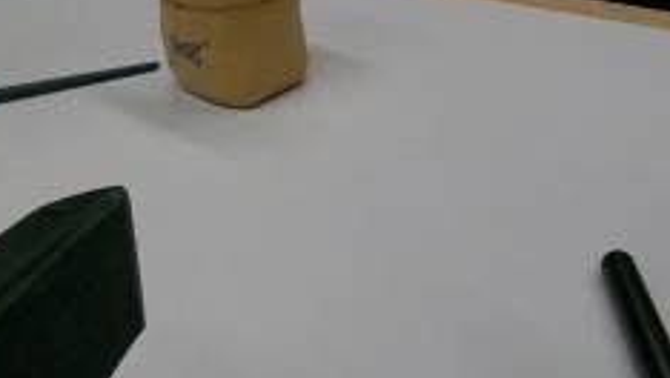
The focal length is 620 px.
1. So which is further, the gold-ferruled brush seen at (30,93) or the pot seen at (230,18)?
the gold-ferruled brush
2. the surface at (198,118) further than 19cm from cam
yep
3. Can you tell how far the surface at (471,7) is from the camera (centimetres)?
45.8cm
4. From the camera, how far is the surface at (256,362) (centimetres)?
20.3cm
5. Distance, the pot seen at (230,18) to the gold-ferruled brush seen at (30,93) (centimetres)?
14.8cm
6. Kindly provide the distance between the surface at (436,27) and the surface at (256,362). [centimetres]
29.9cm
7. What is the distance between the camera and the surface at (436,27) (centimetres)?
43.1cm
